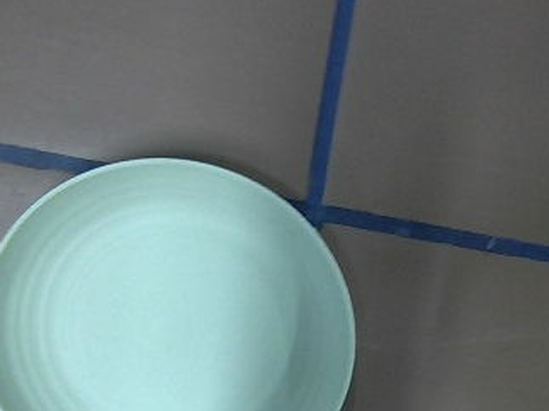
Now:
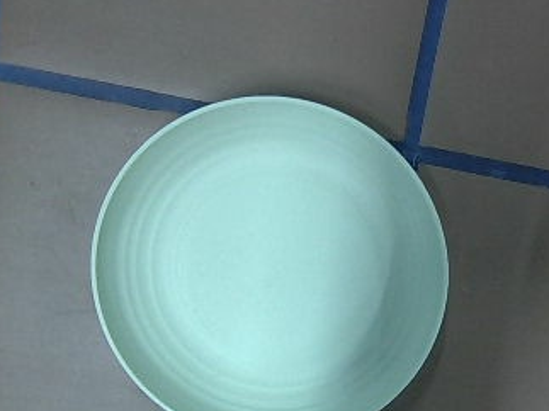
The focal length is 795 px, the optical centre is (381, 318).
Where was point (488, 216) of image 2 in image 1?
[394, 274]
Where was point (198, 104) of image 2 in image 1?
[89, 164]
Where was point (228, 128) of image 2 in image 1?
[122, 189]
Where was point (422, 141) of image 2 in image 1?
[325, 201]
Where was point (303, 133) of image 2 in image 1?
[201, 193]
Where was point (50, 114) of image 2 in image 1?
out of view
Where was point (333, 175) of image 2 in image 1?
[234, 236]
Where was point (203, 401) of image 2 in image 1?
out of view
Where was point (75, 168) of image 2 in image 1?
out of view
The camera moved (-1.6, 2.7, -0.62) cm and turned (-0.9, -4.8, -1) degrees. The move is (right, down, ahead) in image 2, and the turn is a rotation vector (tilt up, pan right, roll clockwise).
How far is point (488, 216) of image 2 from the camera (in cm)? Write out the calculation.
Same point in image 1: (394, 274)
Lens distortion: small
With the camera's turn undone = (394, 274) rotated by (0.9, 4.8, 1) degrees = (462, 262)
Parallax in y = 262 - 216 = 46 px
Pixels from centre = 262 - 318 = -56 px
Depth = (focal length * move down - pixels from centre * move ahead) / parallax = (795 * 2.7 - (-56) * (-0.62)) / 46 = (2146.5 - 34.72) / 46 = 2111.78 / 46 = 45.9 cm
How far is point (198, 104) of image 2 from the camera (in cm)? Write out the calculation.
Same point in image 1: (89, 164)
Lens distortion: small
With the camera's turn undone = (89, 164) rotated by (0.9, 4.8, 1) degrees = (164, 151)
Parallax in y = 151 - 104 = 47 px
Pixels from centre = 151 - 318 = -167 px
Depth = (focal length * move down - pixels from centre * move ahead) / parallax = (795 * 2.7 - (-167) * (-0.62)) / 47 = (2146.5 - 103.54) / 47 = 2042.96 / 47 = 43.5 cm
